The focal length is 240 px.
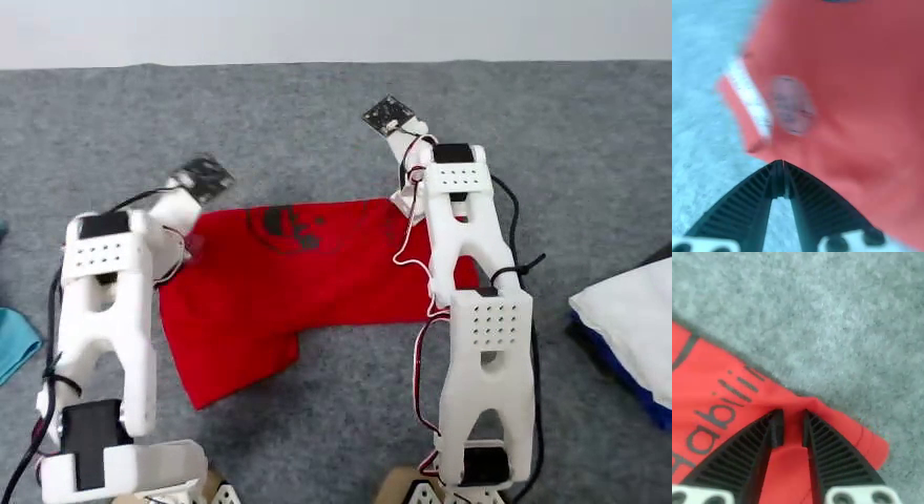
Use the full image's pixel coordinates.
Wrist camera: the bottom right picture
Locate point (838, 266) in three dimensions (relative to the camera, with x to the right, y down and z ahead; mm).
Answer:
(19, -53, 113)

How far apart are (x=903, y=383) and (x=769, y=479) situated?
0.087m

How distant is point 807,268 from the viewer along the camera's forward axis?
11.1 cm

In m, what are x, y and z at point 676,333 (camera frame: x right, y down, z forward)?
(-0.053, -0.020, 0.104)

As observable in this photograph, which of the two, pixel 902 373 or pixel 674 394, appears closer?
pixel 674 394

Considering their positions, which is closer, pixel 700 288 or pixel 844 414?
pixel 700 288

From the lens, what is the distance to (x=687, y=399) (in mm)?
107

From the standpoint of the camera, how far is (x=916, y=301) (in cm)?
12.2

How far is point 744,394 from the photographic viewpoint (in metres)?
0.110

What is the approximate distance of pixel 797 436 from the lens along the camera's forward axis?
0.395ft

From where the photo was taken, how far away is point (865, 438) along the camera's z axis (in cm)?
12.3

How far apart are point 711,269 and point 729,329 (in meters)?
0.026

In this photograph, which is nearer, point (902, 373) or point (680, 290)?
point (680, 290)

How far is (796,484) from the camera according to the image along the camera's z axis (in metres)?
0.122

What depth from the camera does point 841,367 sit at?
0.122 m

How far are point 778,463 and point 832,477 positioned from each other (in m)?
0.044

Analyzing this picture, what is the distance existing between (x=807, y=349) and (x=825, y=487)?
64mm
